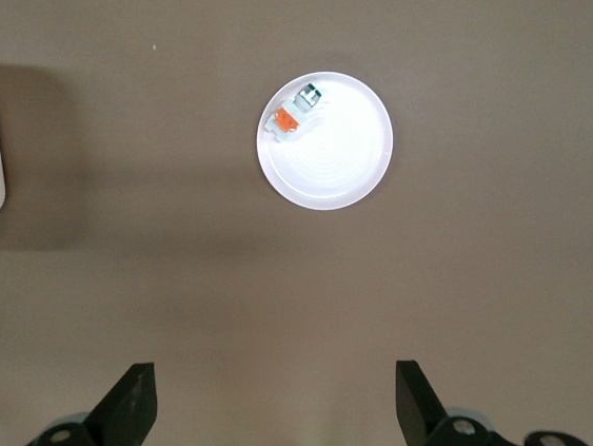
> Based on this photo, what's the distance between the spot at pixel x=585, y=240 and the spot at pixel x=53, y=441 in centimeters? No need to be exact. Just the number.
70
> Report the depth value at the spot at pixel x=105, y=246. Measure in centimeters. No need to be exact. Just the number.
61
> How far away does the spot at pixel x=515, y=76 sit from the point where this was shot in centimeters? No need to be exact. Just the number.
55
> Compared with the spot at pixel x=81, y=3, is the spot at pixel x=220, y=368 closer to the camera?
Nope
> I need to know which is nearer the camera, the spot at pixel x=53, y=441 or the spot at pixel x=585, y=240.
spot at pixel x=53, y=441
> So how far away from us is the spot at pixel x=160, y=150 in this picture in centimeters? No need to be exact. Just the number.
57
> Let me check the distance from the spot at pixel x=220, y=368 to the spot at pixel x=160, y=150. Measure in centimeters. No need to be exact. Just the number.
35
